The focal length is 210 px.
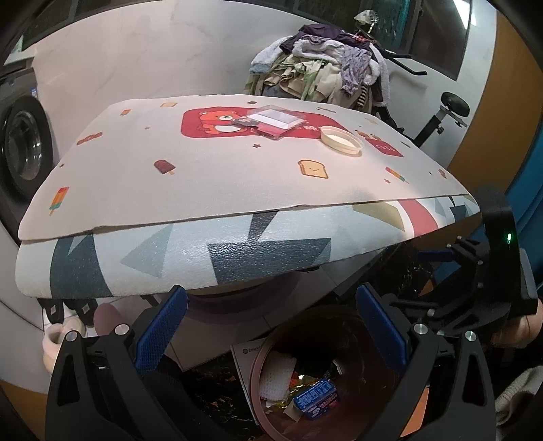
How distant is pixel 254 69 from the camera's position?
93.1 cm

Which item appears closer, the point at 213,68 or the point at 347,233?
the point at 347,233

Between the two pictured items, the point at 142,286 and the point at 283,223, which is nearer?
the point at 142,286

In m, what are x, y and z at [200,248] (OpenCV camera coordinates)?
(-0.061, 0.020, 0.173)

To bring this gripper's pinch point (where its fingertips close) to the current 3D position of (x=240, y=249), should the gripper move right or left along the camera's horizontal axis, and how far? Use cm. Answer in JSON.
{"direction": "left", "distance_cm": 2.5}

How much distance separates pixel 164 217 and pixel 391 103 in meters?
1.752

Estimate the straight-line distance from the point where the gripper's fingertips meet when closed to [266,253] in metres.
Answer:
0.055

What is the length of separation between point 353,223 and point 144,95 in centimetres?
120.2

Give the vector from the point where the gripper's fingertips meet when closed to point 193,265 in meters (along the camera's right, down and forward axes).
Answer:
(-0.064, -0.001, 0.034)

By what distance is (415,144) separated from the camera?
1.007 m

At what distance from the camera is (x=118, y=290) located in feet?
0.458

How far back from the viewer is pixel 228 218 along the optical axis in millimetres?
198

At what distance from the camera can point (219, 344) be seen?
52.6cm

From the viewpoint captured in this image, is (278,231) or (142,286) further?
(278,231)

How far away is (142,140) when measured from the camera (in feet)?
0.915

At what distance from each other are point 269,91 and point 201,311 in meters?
1.064

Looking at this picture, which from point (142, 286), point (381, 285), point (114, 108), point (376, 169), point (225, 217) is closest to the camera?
point (142, 286)

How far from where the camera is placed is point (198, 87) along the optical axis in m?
0.961

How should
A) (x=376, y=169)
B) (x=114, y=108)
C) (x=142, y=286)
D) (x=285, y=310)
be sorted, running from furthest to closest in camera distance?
(x=285, y=310) > (x=114, y=108) > (x=376, y=169) > (x=142, y=286)

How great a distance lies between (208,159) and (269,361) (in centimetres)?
38.5

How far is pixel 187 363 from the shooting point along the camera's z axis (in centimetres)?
46.4

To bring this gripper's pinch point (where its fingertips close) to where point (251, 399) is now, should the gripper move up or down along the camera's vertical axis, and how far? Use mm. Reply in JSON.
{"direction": "down", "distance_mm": 194}

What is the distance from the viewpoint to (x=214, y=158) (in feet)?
0.866

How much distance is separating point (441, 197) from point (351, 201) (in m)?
0.275

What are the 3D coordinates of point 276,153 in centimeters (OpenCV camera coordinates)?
(1.0, -10.6, 29.7)

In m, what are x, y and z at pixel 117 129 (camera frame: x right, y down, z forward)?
(-0.301, -0.190, 0.299)

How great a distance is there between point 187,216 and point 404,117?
5.502ft
